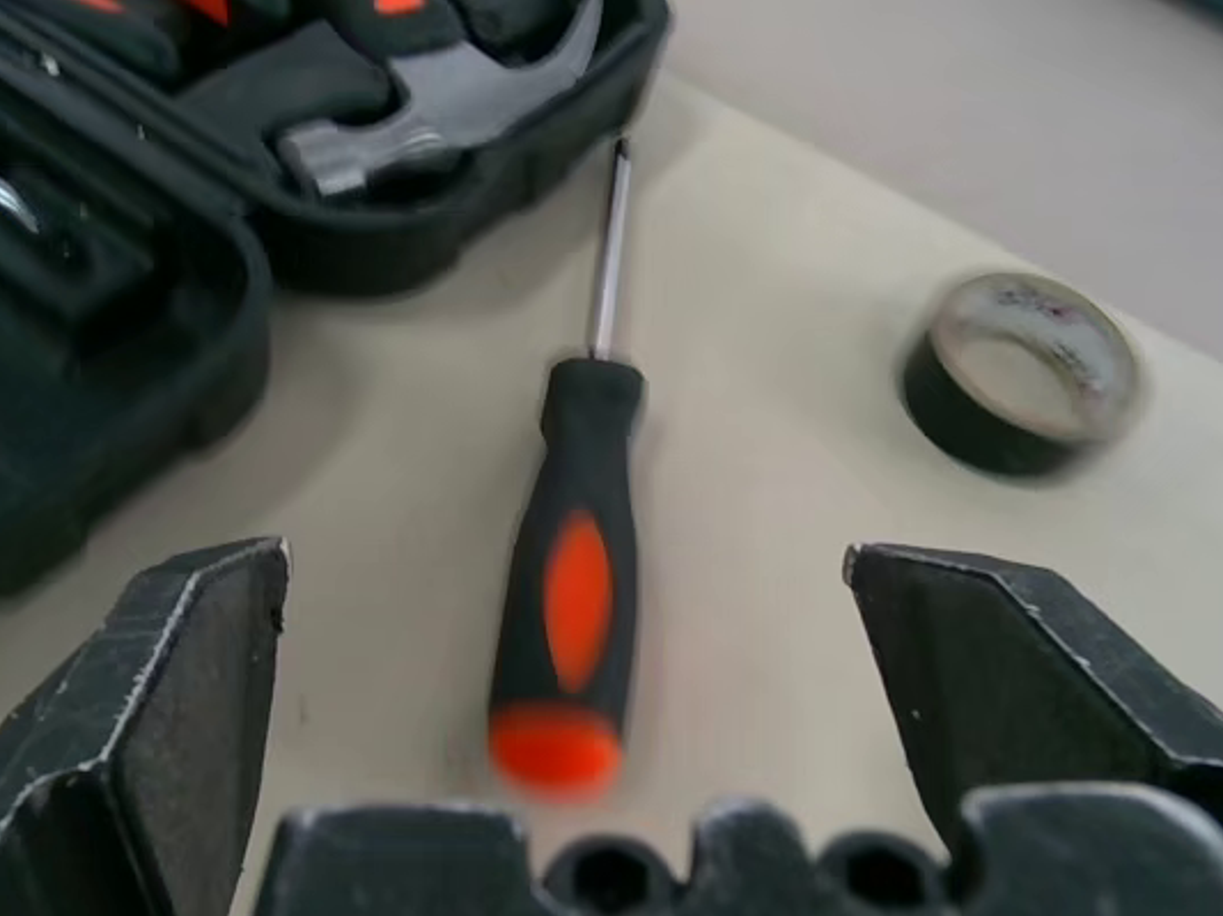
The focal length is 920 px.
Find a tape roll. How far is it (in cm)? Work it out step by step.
Pixel: (1022, 379)
Edge pixels: (930, 324), (1119, 437)
Apparent size = sqrt((1119 - 930)**2 + (437 - 324)**2) = 220 px
Real size ~ 4.8 cm
Depth = focal length * real size / apparent size = 920 * 4.8 / 220 = 20.1 cm
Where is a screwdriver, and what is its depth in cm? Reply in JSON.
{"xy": [570, 625], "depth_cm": 15.8}
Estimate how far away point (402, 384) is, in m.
0.20
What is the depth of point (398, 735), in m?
0.15
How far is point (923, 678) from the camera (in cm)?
9.1
